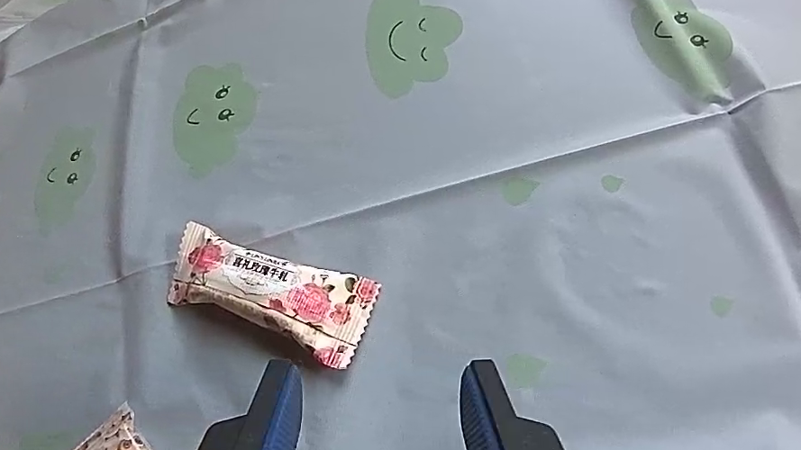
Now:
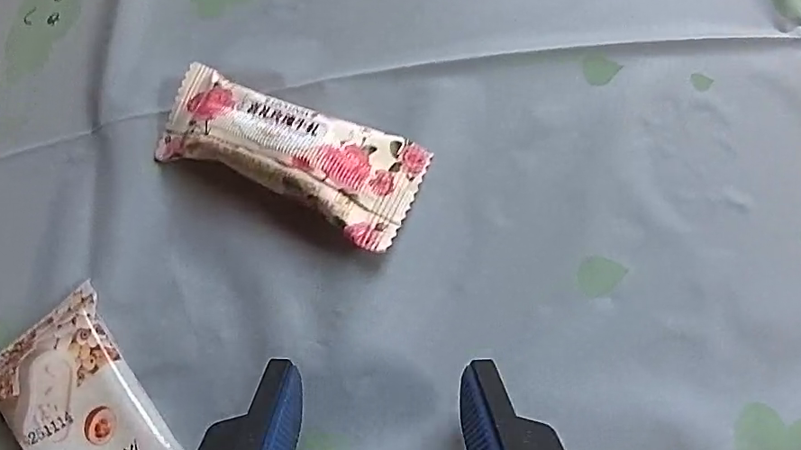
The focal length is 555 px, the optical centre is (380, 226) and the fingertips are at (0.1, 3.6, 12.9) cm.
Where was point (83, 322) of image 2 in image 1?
[125, 435]
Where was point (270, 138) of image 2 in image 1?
[251, 286]
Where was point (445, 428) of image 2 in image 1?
out of view
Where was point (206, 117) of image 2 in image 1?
[203, 270]
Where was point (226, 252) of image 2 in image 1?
[228, 375]
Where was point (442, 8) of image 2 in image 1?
[386, 152]
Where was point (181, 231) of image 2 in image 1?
[193, 360]
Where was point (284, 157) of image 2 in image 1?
[263, 300]
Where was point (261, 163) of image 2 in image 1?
[247, 306]
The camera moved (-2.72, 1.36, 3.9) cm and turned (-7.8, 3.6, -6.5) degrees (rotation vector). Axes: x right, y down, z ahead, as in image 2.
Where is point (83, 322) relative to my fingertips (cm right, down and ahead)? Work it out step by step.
Match in image 1: (125, 435)
Lens distortion: too large to triangulate
Depth by eye ~ 14.2 cm
Right of the camera ~ -8.6 cm
Down from the camera ~ 2.8 cm
Offset = (right, down, depth) - fingertips = (-8.6, 2.8, 14.2) - (0.1, 3.6, 12.9) = (-8.7, -0.8, 1.3) cm
Would closing now pinch that exact spot? no
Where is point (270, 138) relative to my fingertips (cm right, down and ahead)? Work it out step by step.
Match in image 1: (251, 286)
Lens distortion: small
Corrected for the turn = (251, 286) rotated by (7.8, -3.6, 6.5) degrees = (212, 194)
Disparity in x = 212 - 270 = -58 px
Pixels from centre = 212 - 380 = -168 px
Depth = (focal length * move right - pixels from centre * move ahead) / disparity = (555 * (-2.72) - (-168) * 3.9) / (-58) = (-1509.6 - (-655.2)) / (-58) = -854.4 / (-58) = 14.7 cm
Right of the camera = (x - centre x) * depth / focal length = (270 - 380) * 14.7 / 555 = -2.9 cm
Down from the camera = (y - centre y) * depth / focal length = (138 - 226) * 14.7 / 555 = -2.3 cm
Offset = (right, down, depth) - fingertips = (-2.9, -2.3, 14.7) - (0.1, 3.6, 12.9) = (-3.0, -5.9, 1.8) cm
Would closing now pinch that exact spot? no
